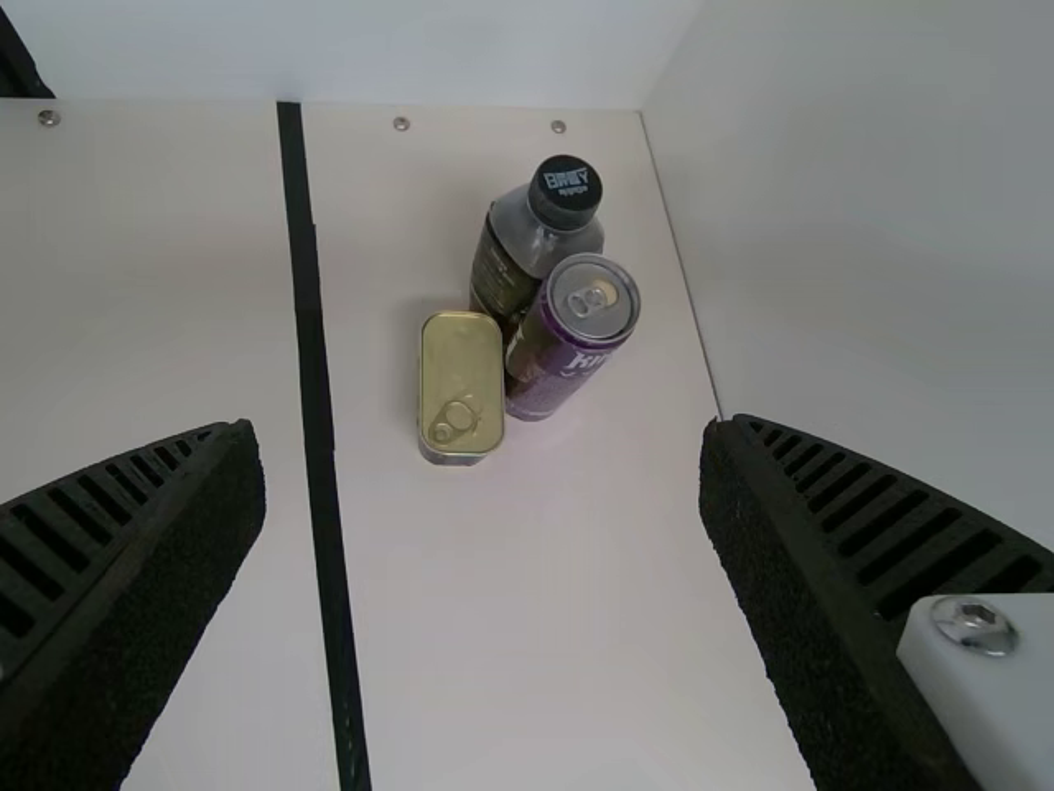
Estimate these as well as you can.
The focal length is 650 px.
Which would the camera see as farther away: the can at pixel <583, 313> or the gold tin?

The gold tin.

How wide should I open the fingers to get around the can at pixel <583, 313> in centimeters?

5.0 cm.

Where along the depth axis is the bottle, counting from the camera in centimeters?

37.3 cm.

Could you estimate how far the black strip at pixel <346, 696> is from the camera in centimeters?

39.9 cm.

